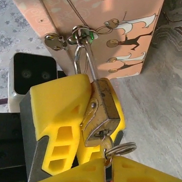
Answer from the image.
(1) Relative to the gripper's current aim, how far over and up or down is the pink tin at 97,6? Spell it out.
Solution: left: zero inches, up: three inches
